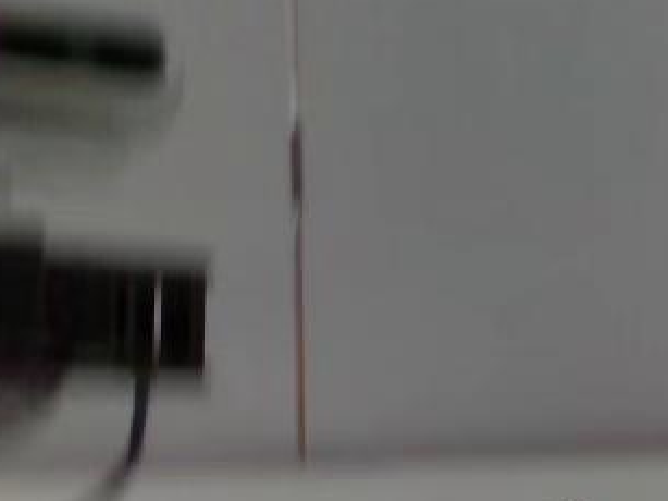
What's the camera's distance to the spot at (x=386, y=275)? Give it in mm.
771 mm

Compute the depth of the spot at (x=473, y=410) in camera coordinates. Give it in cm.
80.1 cm

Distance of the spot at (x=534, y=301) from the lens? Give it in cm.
78.1 cm

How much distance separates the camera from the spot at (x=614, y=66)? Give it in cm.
74.1 cm

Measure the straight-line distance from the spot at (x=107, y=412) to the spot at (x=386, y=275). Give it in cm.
18.2 cm

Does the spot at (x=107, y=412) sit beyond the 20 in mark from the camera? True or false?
true

